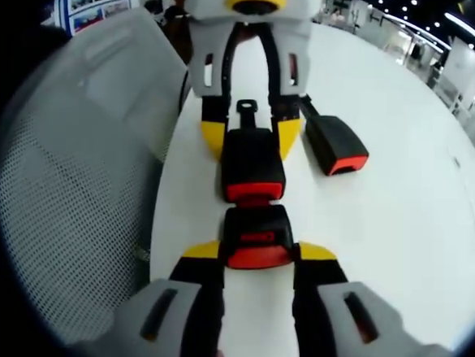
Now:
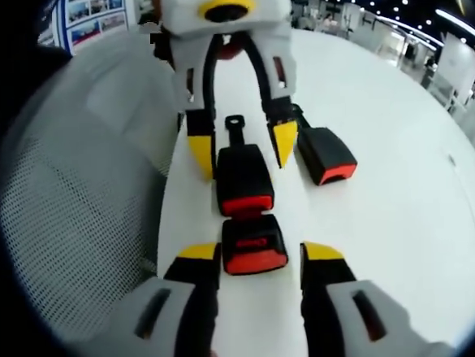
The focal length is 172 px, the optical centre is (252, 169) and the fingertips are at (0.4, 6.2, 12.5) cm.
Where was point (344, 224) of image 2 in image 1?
[353, 219]
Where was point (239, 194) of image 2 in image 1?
[246, 180]
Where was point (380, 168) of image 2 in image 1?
[389, 163]
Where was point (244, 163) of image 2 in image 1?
[254, 147]
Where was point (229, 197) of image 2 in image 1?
[235, 182]
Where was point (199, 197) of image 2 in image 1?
[202, 182]
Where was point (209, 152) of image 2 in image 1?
[221, 138]
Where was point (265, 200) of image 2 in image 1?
[274, 188]
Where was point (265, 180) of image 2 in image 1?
[277, 167]
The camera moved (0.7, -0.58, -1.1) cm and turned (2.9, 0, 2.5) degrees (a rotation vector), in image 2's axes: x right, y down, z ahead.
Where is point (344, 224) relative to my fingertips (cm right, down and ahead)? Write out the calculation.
Match in image 1: (353, 219)
Lens distortion: too large to triangulate
Estimated depth ≈ 15.5 cm
Right of the camera ≈ 9.6 cm
Down from the camera ≈ 5.8 cm
From the fingertips = (right, down, depth) - fingertips = (9.6, 5.8, 15.5) - (0.4, 6.2, 12.5) = (9.2, -0.4, 3.0) cm
If I closed now, would that point be between the fingertips? no
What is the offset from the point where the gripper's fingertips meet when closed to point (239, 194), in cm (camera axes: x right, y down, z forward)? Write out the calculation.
Match in image 1: (246, 180)
Lens distortion: small
Without the rotation = (246, 180) rotated by (-2.9, 0, -2.5) degrees = (247, 189)
Disparity in x = 247 - 239 = 8 px, too small to triangulate
Estimated depth ≈ 14.5 cm
Right of the camera = (x - centre x) × depth / focal length = (239 - 252) × 14.5 / 172 = -1.1 cm
Down from the camera = (y - centre y) × depth / focal length = (194 - 169) × 14.5 / 172 = 2.1 cm
From the fingertips = (right, down, depth) - fingertips = (-1.1, 2.1, 14.5) - (0.4, 6.2, 12.5) = (-1.5, -4.1, 2.0) cm
If I closed now, would that point be between the fingertips? no
